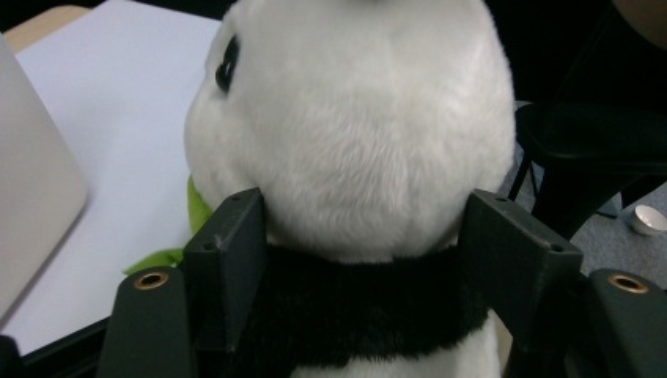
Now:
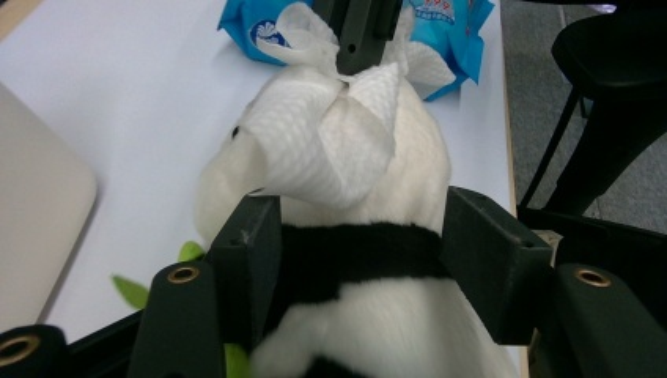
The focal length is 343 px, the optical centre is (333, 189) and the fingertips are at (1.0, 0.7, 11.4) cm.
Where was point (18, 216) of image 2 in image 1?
[9, 208]
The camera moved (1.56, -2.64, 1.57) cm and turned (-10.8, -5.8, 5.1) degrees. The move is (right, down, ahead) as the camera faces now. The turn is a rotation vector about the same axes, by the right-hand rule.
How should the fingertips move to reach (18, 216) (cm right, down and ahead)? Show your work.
Match in image 1: (9, 208)
Lens distortion: small
Without the rotation = (9, 208) rotated by (10.8, 5.8, -5.1) degrees = (69, 169)
Shift in x = 69 - 18 = 51 px
Pixels from centre = 69 - 333 = -264 px
Depth = (focal length * move right - pixels from centre * move ahead) / shift = (343 * 1.56 - (-264) * 1.57) / 51 = (535.08 - (-414.48)) / 51 = 949.56 / 51 = 18.6 cm
Right of the camera ~ -17.3 cm
Down from the camera ~ 1.5 cm
From the fingertips = (right, down, depth) - fingertips = (-17.3, 1.5, 18.6) - (1.0, 0.7, 11.4) = (-18.3, 0.8, 7.2) cm
Is that point where the fingertips would close? no
